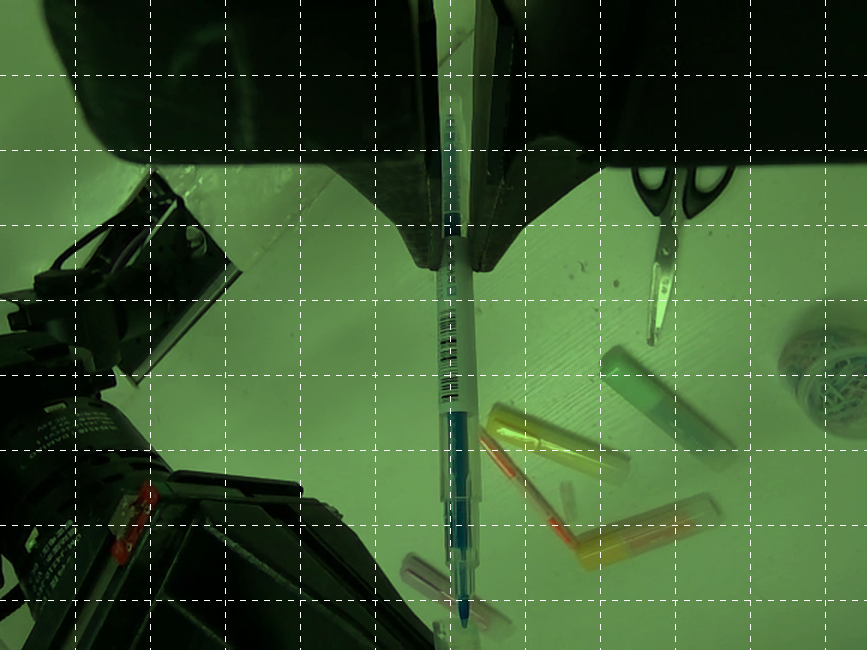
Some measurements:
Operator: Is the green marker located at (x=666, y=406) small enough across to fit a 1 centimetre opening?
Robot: No.
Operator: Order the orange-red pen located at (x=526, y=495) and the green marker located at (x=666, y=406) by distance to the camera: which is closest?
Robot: The green marker.
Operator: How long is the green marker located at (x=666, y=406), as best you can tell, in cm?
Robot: Approximately 12.4 centimetres.
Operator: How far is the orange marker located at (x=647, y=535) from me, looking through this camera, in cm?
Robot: Approximately 42.3 centimetres.
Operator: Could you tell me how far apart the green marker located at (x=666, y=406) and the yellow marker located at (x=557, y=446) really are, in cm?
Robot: Approximately 8.9 centimetres.
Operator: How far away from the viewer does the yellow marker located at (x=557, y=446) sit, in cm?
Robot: Approximately 42.9 centimetres.
